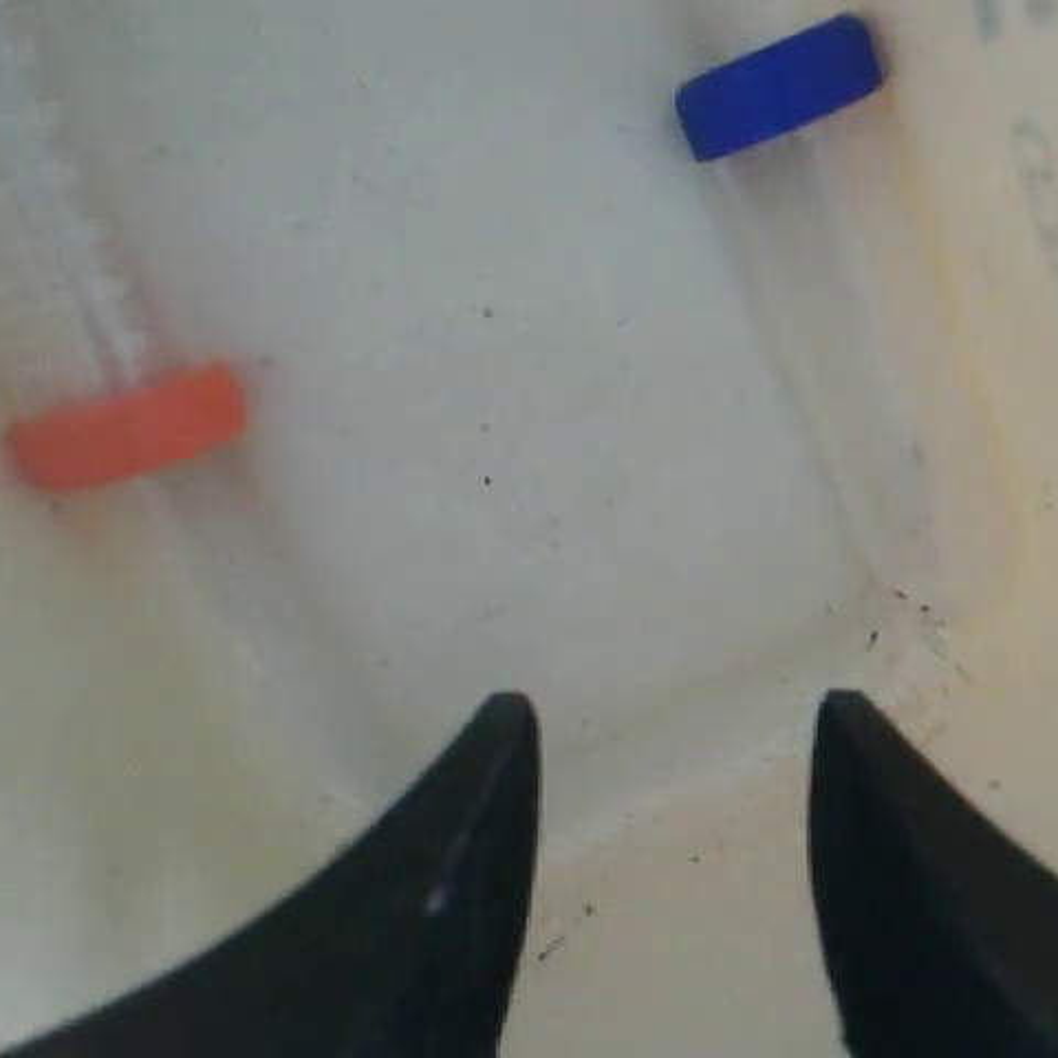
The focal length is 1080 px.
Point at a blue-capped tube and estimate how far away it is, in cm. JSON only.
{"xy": [781, 84], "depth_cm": 17.7}
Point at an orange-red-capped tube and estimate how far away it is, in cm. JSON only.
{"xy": [126, 426], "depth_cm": 18.5}
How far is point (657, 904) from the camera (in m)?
0.226
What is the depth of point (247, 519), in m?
0.202
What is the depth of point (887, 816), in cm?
9.1
